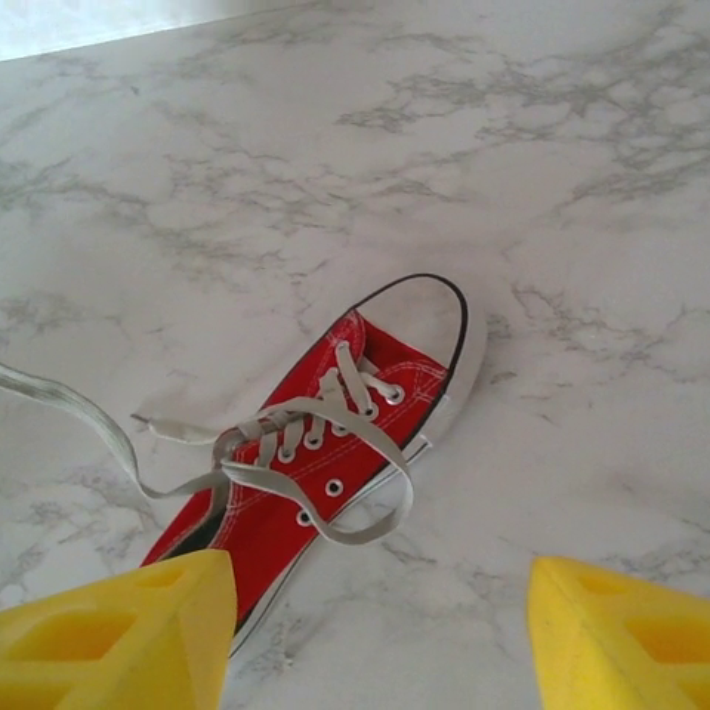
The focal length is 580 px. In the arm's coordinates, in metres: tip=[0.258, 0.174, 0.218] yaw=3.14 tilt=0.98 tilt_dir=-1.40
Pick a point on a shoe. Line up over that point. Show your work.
Shoe: pixel (376, 391)
Going straight down, the gripper lands at: (500, 659)
Error right in the image ≈ -0.046 m
Error up in the image ≈ 0.119 m
Image right, in the arm's axes = (cos(yaw), sin(yaw)) = (cos(3.14), sin(3.14)) = (-1.000, 0.002)
Image up, in the arm's axes = (-sin(yaw), cos(yaw)) = (-0.002, -1.000)
Move = error right * image right + error up * image up = -0.046 * (-1.000, 0.002) + 0.119 * (-0.002, -1.000) = (0.046, -0.119) m
New position = tip + move = (0.258, 0.174) + (0.046, -0.119) = (0.304, 0.055) m
Distance to move = sqrt(0.046^2 + (-0.119)^2) = 0.128 m
Lined up before moving (within 0.02 m)? 0.128 >= 0.02, so no
